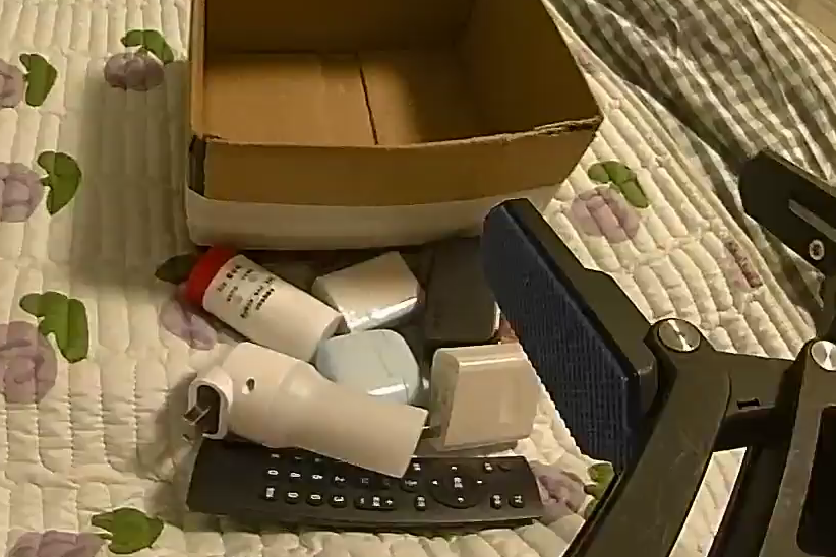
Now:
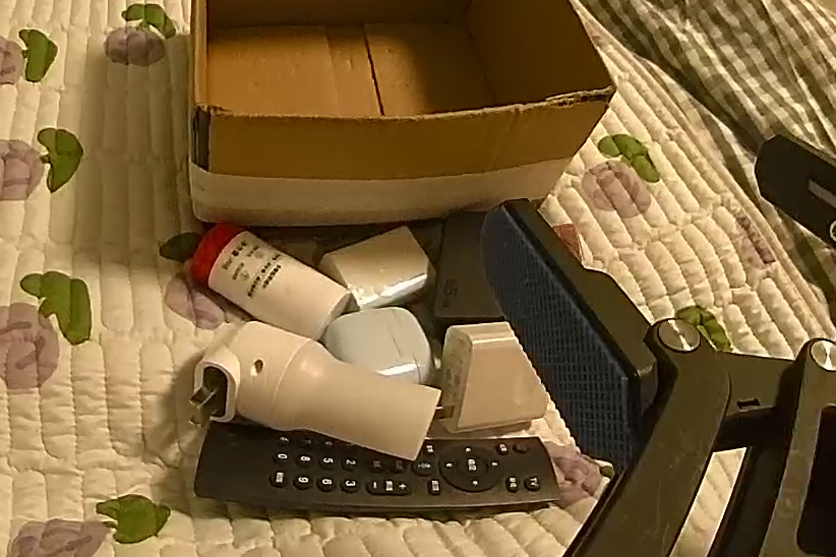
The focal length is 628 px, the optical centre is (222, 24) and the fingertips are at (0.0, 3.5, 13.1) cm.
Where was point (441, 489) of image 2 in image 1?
[428, 505]
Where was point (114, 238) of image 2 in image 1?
[111, 259]
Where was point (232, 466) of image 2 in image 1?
[224, 481]
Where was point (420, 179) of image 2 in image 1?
[411, 206]
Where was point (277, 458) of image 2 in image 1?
[267, 474]
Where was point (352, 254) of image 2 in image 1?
[344, 278]
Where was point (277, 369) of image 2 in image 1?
[268, 388]
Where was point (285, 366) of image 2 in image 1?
[276, 385]
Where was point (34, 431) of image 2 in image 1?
[31, 445]
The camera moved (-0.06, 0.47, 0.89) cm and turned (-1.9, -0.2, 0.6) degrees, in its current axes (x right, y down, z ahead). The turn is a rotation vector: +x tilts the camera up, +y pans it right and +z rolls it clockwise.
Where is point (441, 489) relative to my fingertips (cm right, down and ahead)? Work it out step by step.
In image 1: (428, 505)
Lens distortion: too large to triangulate
Estimated depth ≈ 18.2 cm
Right of the camera ≈ 8.5 cm
Down from the camera ≈ 18.0 cm
From the fingertips = (right, down, depth) − fingertips = (8.5, 18.0, 18.2) − (0.0, 3.5, 13.1) = (8.5, 14.5, 5.1) cm
Is that point where the fingertips would close? no
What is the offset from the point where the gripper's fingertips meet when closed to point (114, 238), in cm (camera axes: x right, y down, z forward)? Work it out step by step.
In image 1: (111, 259)
Lens distortion: small
Corrected for the turn = (111, 259) rotated by (1.9, 0.2, -0.6) degrees = (117, 237)
Parallax in x = 117 − 114 = 3 px, too small to triangulate
Estimated depth ≈ 32.0 cm
Right of the camera ≈ -5.8 cm
Down from the camera ≈ 11.5 cm
From the fingertips = (right, down, depth) − fingertips = (-5.8, 11.5, 32.0) − (0.0, 3.5, 13.1) = (-5.8, 8.0, 18.9) cm
Is that point where the fingertips would close? no
